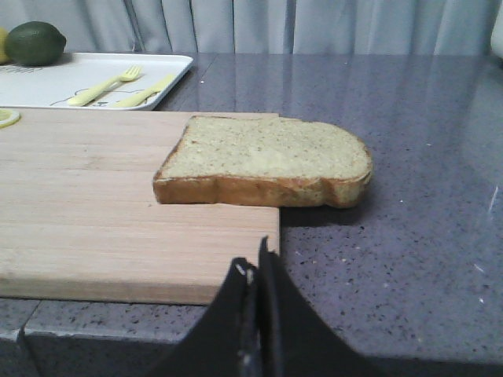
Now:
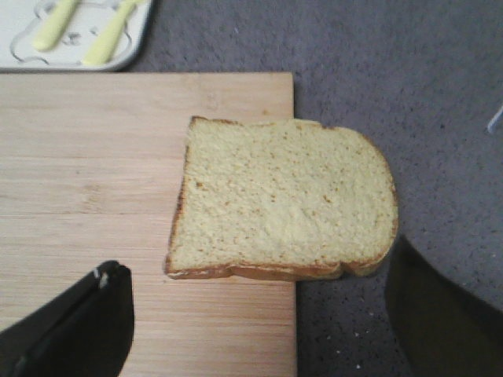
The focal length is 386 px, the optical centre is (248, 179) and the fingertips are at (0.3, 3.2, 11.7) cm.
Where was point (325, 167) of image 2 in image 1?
[305, 137]
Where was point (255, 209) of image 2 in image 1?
[242, 153]
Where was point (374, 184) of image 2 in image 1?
[348, 146]
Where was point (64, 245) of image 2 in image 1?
[59, 184]
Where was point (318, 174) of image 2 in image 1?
[299, 140]
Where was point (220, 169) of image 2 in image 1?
[214, 136]
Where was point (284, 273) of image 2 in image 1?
[268, 184]
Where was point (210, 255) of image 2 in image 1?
[198, 171]
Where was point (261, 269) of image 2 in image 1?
[246, 179]
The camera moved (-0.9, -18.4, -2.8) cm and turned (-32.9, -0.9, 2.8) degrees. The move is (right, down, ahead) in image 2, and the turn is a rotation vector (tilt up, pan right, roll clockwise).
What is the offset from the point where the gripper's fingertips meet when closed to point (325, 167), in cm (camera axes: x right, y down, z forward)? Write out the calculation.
Same point in image 1: (305, 137)
Lens distortion: small
Corrected for the turn = (305, 137) rotated by (32.9, 0.9, -2.8) degrees = (319, -140)
Parallax in y = -140 - 167 = -307 px
Pixels from centre = -140 - 179 = -319 px
Depth = (focal length · move down - pixels from centre · move ahead) / parallax = (386 · (-18.4) - (-319) · (-2.8)) / (-307) = (-7102.4 - 893.2) / (-307) = -7995.6 / (-307) = 26.0 cm
Right of the camera = (x - centre x) · depth / focal length = (325 - 248) · 26.0 / 386 = 5.2 cm
Down from the camera = (y - centre y) · depth / focal length = (167 - 179) · 26.0 / 386 = -0.8 cm
Offset = (right, down, depth) - fingertips = (5.2, -0.8, 26.0) - (0.3, 3.2, 11.7) = (4.9, -4.0, 14.3) cm
Would closing now pinch that exact spot? no
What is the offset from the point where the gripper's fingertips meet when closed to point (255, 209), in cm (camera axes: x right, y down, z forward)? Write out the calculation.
Same point in image 1: (242, 153)
Lens distortion: small
Corrected for the turn = (242, 153) rotated by (32.9, 0.9, -2.8) degrees = (239, -109)
Parallax in y = -109 - 209 = -318 px
Pixels from centre = -109 - 179 = -288 px
Depth = (focal length · move down - pixels from centre · move ahead) / parallax = (386 · (-18.4) - (-288) · (-2.8)) / (-318) = (-7102.4 - 806.4) / (-318) = -7908.8 / (-318) = 24.9 cm
Right of the camera = (x - centre x) · depth / focal length = (255 - 248) · 24.9 / 386 = 0.5 cm
Down from the camera = (y - centre y) · depth / focal length = (209 - 179) · 24.9 / 386 = 1.9 cm
Offset = (right, down, depth) - fingertips = (0.5, 1.9, 24.9) - (0.3, 3.2, 11.7) = (0.2, -1.3, 13.2) cm
Would closing now pinch that exact spot? no
